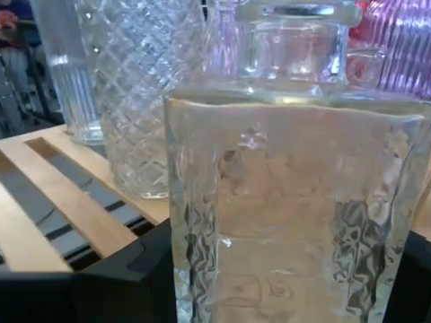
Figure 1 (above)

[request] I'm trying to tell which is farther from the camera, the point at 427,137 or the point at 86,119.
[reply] the point at 86,119
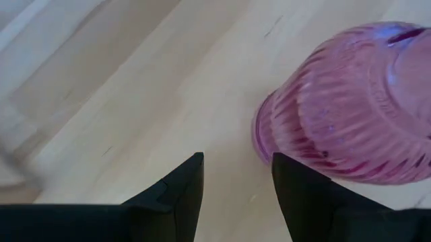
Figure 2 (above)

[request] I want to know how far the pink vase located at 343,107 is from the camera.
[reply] 7.7 cm
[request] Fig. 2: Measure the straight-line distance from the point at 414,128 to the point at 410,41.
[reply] 2.9 cm
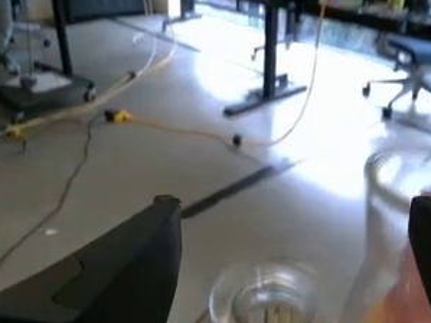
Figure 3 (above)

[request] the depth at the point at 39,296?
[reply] 6.3 cm
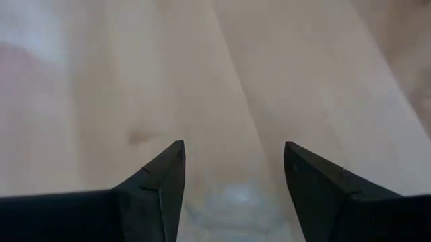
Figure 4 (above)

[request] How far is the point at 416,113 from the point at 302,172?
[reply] 10.4 cm
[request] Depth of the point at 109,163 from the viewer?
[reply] 17.5 cm
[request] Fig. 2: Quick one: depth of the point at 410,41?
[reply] 7.2 cm
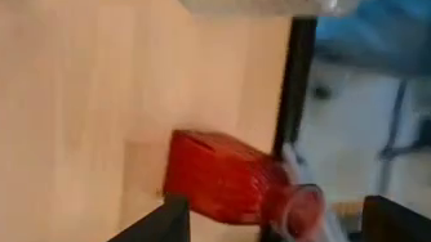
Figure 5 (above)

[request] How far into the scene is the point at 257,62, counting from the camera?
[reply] 36.1 cm
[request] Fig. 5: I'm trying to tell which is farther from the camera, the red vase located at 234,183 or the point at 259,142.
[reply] the point at 259,142
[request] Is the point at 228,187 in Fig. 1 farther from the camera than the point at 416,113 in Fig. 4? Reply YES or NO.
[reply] NO
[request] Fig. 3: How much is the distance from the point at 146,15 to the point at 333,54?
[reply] 233.6 cm
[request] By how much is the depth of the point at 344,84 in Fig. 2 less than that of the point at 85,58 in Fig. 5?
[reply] 19.0 cm
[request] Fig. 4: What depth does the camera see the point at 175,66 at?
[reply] 18.0 cm
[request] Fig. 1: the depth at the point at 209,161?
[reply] 6.4 cm
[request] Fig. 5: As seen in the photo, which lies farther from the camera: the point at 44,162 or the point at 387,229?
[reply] the point at 44,162
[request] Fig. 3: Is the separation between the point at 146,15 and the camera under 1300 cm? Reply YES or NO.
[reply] YES
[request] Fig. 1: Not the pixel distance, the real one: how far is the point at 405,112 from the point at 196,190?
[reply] 4.8 cm
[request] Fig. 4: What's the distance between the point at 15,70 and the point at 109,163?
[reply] 15.3 cm
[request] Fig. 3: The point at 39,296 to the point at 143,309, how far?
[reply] 2.2 cm
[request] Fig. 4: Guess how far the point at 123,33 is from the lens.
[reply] 19.9 cm
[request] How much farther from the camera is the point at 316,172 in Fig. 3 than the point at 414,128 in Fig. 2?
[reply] 243.7 cm
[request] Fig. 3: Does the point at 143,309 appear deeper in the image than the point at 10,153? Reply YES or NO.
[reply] NO
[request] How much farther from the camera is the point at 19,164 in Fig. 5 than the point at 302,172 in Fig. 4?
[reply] 16.7 cm
